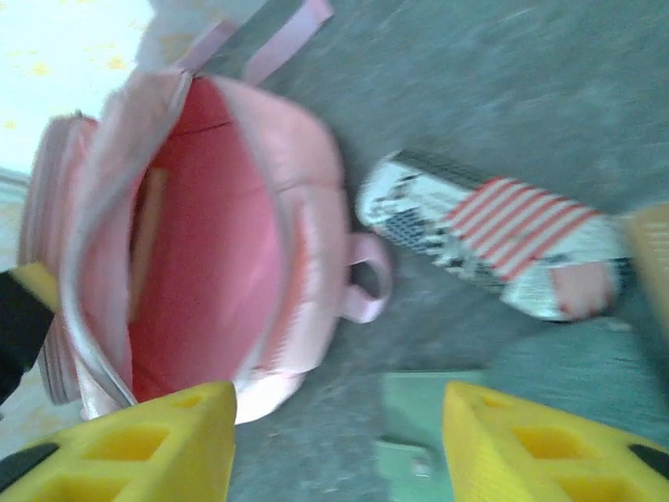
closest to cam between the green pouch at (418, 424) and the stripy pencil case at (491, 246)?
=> The closer one is the stripy pencil case.
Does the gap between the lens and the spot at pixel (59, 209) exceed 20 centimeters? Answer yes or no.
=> yes
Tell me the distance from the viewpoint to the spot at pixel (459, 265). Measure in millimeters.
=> Maybe 222 millimeters.
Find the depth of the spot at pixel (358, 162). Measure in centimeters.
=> It's 33.4 centimeters away.
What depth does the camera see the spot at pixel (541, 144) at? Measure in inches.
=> About 9.5 inches from the camera.
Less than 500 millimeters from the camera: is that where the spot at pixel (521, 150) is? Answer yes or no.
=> yes
